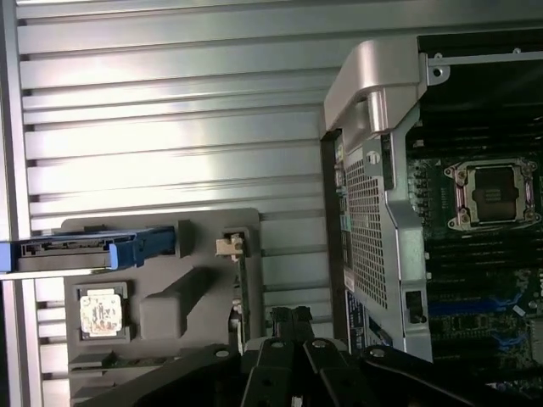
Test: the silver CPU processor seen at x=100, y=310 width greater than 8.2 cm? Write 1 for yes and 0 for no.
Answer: 0
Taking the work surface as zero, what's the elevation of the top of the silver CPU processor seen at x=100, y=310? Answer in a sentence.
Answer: The top of the silver CPU processor seen at x=100, y=310 is 2.3 cm above the work surface.
